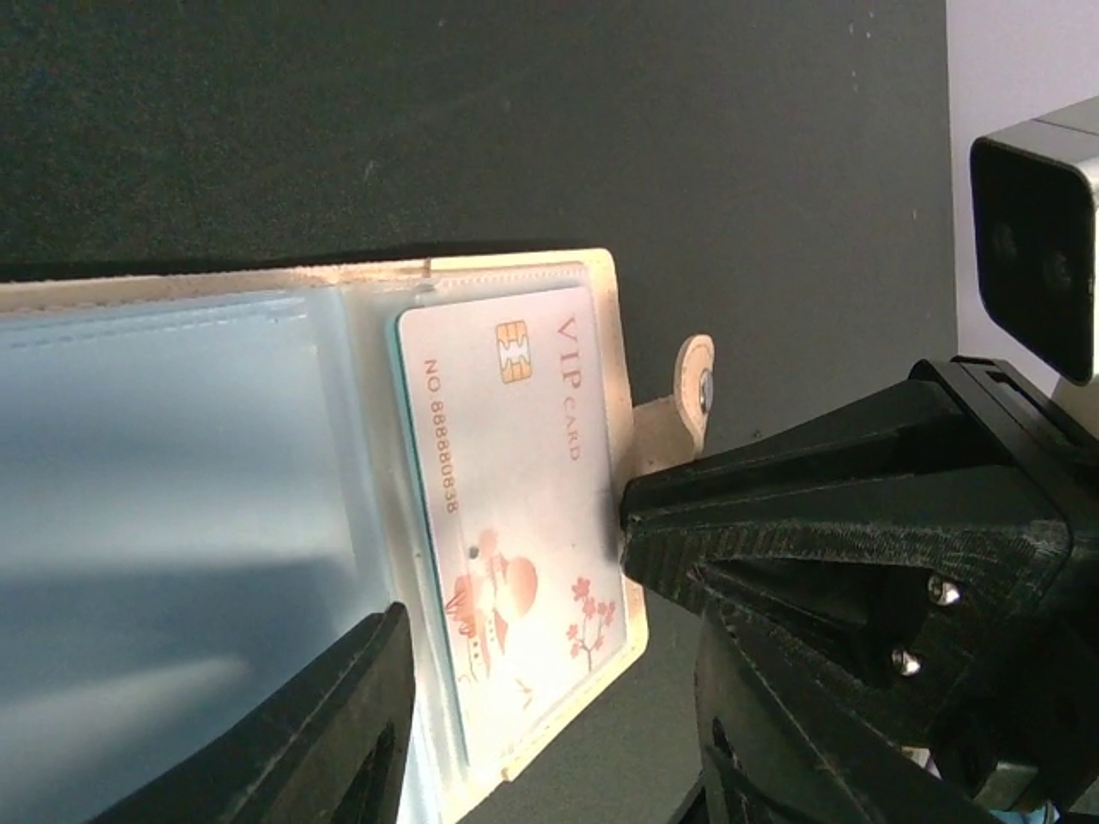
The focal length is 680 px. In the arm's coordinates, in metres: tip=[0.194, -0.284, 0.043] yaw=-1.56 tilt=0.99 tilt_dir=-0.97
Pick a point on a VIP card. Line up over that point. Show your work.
VIP card: at (507, 515)
Spot straight below the gripper: (424, 616)
Gap right in the picture ≈ 0.019 m
Gap up in the picture ≈ 0.016 m
Picture right, in the arm's axes = (cos(yaw), sin(yaw)) = (cos(-1.56), sin(-1.56)) = (0.011, -1.000)
Picture up, in the arm's axes = (-sin(yaw), cos(yaw)) = (1.000, 0.011)
Move = gap right · picture right + gap up · picture up = 0.019 · (0.011, -1.000) + 0.016 · (1.000, 0.011) = (0.016, -0.019) m
Target = tip + move = (0.194, -0.284) + (0.016, -0.019) = (0.210, -0.303) m
Length of the move = √(0.016² + (-0.019)²) = 0.025 m
Already lined up (within 0.02 m)? 0.025 ≥ 0.02, so no
